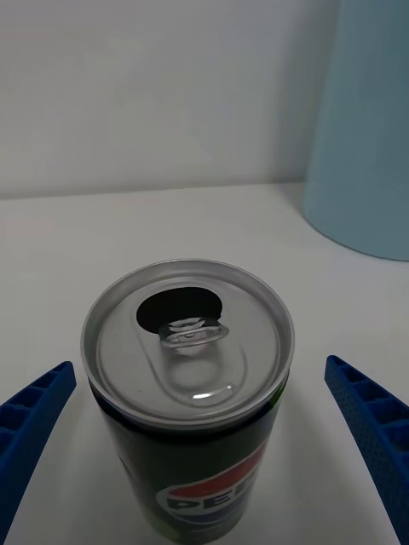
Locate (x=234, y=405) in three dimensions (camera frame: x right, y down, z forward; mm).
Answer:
(7, 27, 70)

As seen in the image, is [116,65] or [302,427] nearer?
[302,427]

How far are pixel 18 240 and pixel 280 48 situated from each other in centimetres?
29.5

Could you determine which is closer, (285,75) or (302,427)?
(302,427)

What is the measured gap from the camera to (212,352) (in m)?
0.080

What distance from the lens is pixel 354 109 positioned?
23.7cm

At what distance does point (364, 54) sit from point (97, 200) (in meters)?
0.265

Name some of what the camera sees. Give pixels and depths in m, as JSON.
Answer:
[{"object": "can", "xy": [188, 387], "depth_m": 0.073}]

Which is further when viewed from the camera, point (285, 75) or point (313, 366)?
point (285, 75)

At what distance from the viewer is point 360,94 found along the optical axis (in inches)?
9.01

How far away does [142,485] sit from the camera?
0.320ft

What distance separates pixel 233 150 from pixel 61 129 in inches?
6.86

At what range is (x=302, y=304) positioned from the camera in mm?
237

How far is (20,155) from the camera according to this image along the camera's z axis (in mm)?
337

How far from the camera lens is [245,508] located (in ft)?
0.441

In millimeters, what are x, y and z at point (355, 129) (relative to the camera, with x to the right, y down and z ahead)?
(111, -105, 241)

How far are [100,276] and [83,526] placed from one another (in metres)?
0.165

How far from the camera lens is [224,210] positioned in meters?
0.341
